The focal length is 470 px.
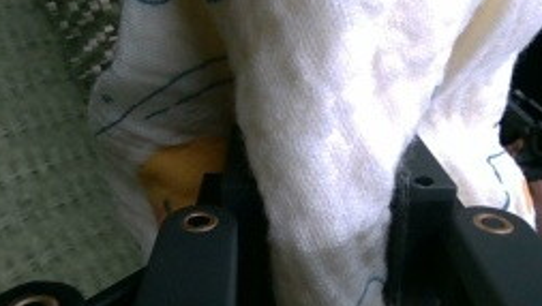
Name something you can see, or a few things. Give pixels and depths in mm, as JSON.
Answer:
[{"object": "cloth", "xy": [337, 78], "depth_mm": 71}]

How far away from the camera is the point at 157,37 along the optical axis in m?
0.09

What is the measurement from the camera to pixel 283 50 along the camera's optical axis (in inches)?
2.79

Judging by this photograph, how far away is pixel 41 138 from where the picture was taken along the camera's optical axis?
10.61 inches

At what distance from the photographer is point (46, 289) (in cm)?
6.2

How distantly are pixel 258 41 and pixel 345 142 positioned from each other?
0.069ft

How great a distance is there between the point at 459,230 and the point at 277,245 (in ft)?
0.09

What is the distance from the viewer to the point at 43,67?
281 millimetres

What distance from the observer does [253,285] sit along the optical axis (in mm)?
82

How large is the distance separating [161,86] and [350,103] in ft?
0.14

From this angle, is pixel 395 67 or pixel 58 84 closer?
pixel 395 67

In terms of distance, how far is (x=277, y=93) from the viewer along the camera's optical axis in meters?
0.07

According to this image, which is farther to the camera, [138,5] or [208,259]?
[138,5]

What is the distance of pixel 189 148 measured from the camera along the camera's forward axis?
0.327 feet

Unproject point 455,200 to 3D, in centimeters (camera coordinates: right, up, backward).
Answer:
(3.0, -0.8, -7.6)

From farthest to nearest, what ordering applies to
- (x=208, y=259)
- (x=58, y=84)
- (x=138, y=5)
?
(x=58, y=84)
(x=138, y=5)
(x=208, y=259)

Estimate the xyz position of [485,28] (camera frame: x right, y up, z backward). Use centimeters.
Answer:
(4.1, 2.4, -8.8)
